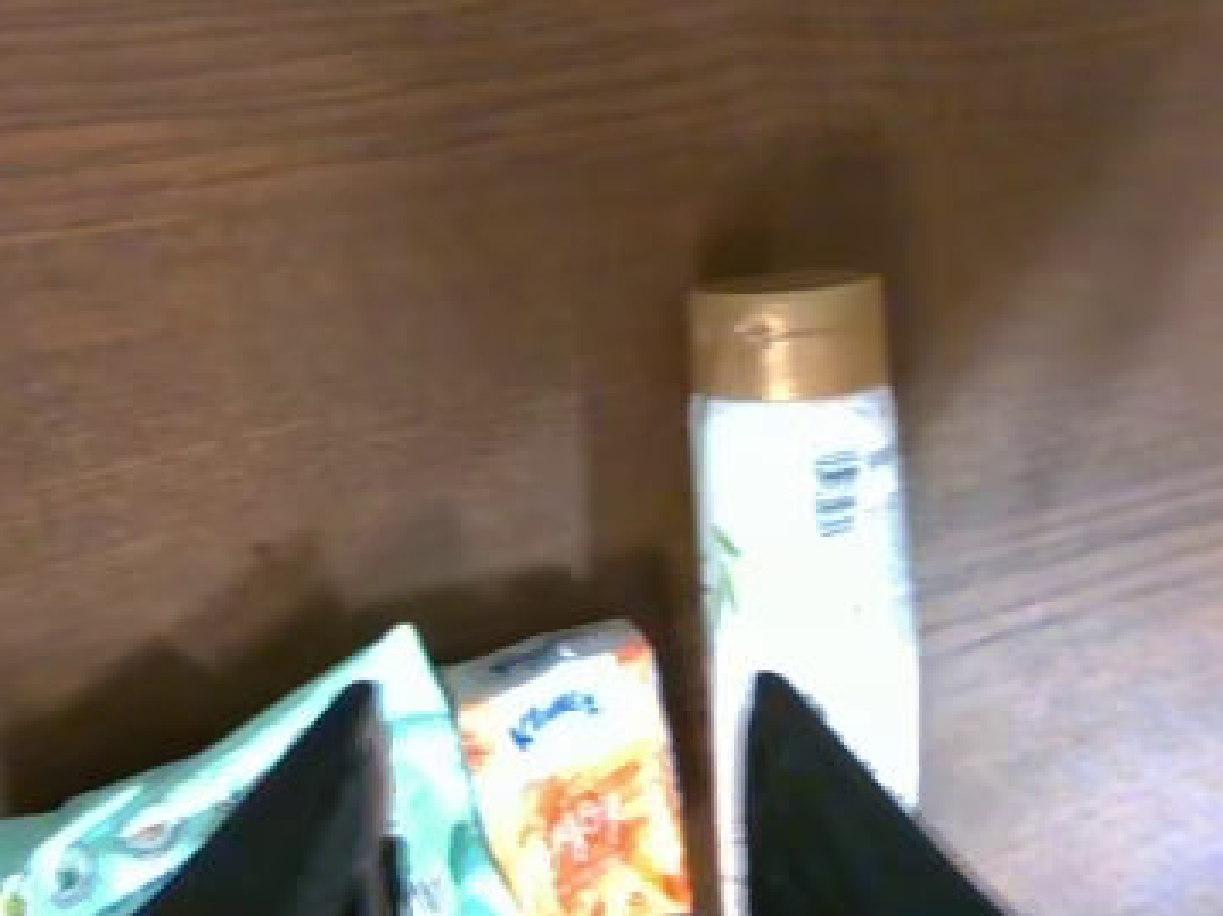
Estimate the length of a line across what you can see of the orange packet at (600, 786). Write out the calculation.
Actual size ~ 5.0 cm
Edges: (480, 813), (670, 771)
Size in pixels = sqrt((670 - 480)**2 + (813 - 771)**2) = 195 px
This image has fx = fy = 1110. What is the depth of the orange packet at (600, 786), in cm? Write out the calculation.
Distance = focal length * actual size / size in pixels = 1110 * 5.0 / 195 = 28.5 cm
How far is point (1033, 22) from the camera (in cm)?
33.2
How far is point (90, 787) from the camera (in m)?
0.254
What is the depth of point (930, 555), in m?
0.331
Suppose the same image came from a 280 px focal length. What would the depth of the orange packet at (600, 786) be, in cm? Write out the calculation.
Distance = focal length * actual size / size in pixels = 280 * 5.0 / 195 = 7.2 cm
